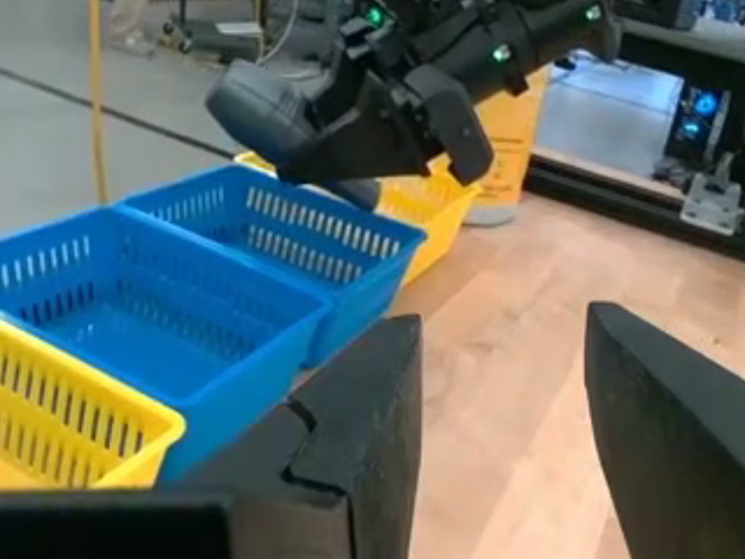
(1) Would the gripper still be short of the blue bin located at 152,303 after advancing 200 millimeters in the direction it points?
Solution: yep
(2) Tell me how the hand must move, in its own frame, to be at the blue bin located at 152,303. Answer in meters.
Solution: In the end effector's frame, the offset from the fingertips to the blue bin located at 152,303 is 0.167 meters to the left, 0.144 meters down and 0.279 meters forward.
